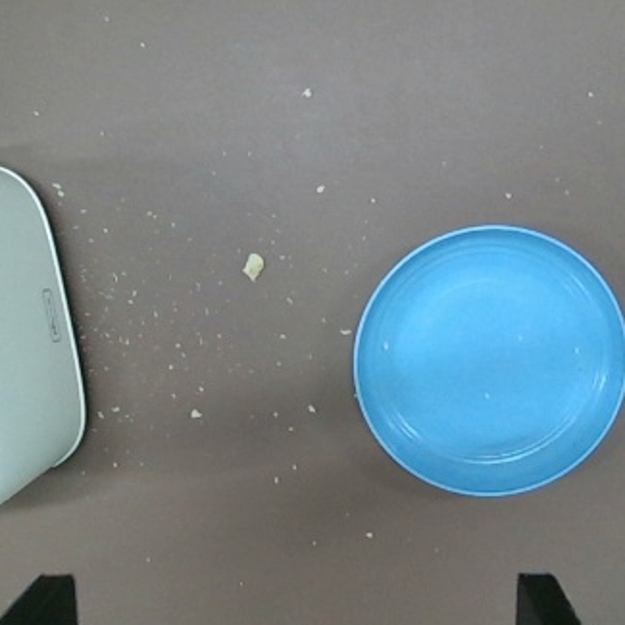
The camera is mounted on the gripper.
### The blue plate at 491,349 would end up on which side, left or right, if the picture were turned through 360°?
right

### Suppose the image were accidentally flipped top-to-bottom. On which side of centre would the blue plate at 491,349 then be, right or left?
right

